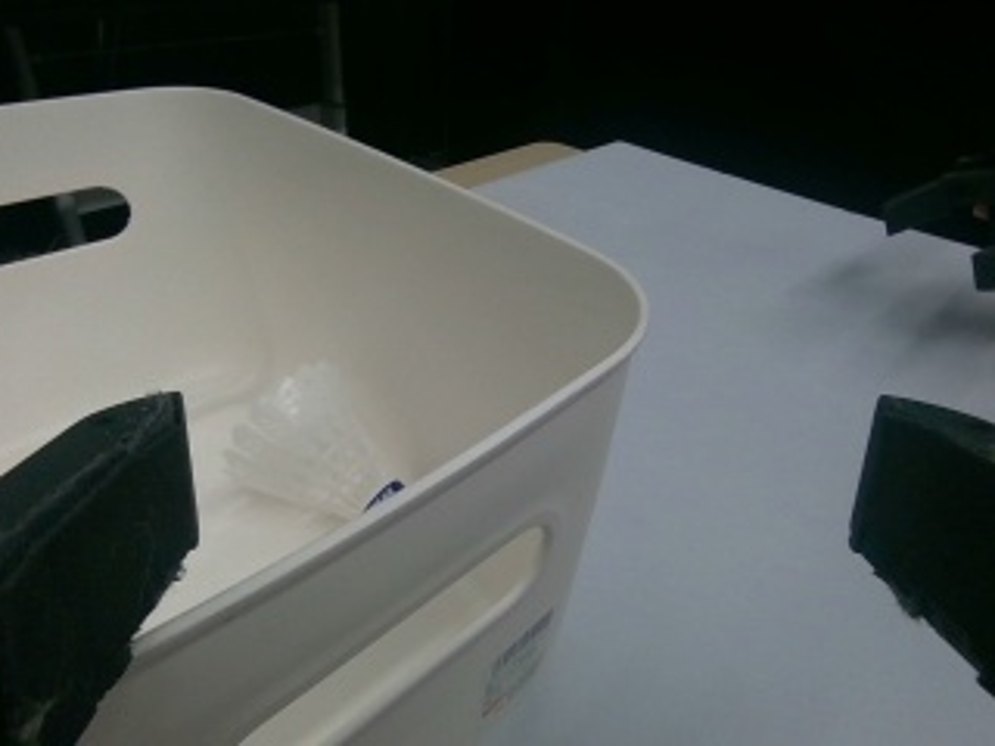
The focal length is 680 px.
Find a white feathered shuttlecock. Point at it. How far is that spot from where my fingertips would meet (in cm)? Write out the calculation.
Where the fingertips would meet: pixel (524, 411), depth ≈ 11.2 cm
White feathered shuttlecock: pixel (306, 449), depth ≈ 27.3 cm
Ahead = object depth − fingertip depth = 27.3 − 11.2 = 16.1 cm
Right of the fingertips ≈ -7.3 cm
Down from the fingertips ≈ 2.5 cm
Total distance = √(ahead² + right² + down²) = √(16.1² + (-7.3)² + 2.5²) = 17.9 cm
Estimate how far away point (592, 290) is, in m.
0.175
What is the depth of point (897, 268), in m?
0.514
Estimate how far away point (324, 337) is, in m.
0.304
